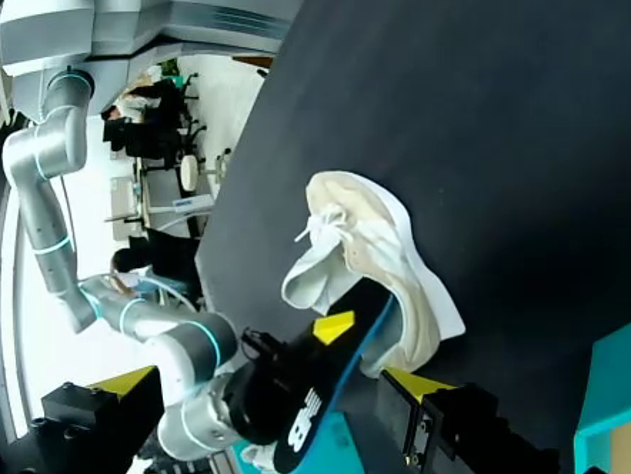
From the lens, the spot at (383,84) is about 36 centimetres away.
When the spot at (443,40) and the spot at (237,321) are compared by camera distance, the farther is the spot at (237,321).
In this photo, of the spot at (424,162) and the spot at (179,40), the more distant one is the spot at (179,40).
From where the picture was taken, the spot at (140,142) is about 291 centimetres away.
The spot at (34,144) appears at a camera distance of 37 centimetres.
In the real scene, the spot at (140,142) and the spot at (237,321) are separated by 302 centimetres, point to point.
